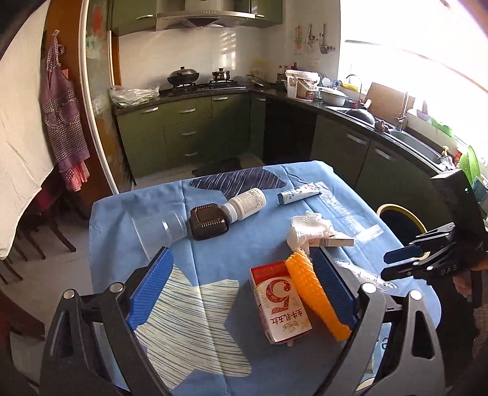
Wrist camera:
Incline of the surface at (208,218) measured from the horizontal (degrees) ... 6°
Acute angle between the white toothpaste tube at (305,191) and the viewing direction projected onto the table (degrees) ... 65°
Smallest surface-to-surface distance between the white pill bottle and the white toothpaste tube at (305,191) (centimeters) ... 4.1 cm
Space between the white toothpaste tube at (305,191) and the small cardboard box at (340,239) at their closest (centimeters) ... 12.9 cm
